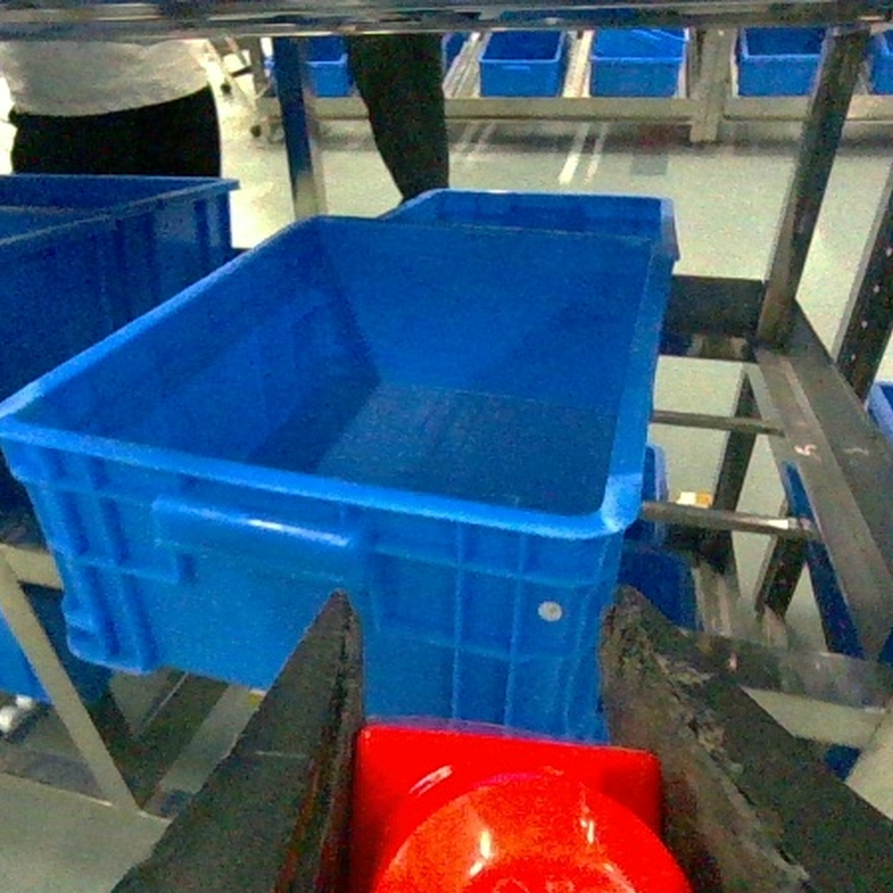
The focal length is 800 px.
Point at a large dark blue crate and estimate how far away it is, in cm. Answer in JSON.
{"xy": [393, 417], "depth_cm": 74.2}
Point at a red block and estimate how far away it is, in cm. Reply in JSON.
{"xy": [505, 844], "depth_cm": 6.6}
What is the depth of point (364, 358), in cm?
79.0
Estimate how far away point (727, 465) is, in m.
1.181
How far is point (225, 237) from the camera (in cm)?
119.9
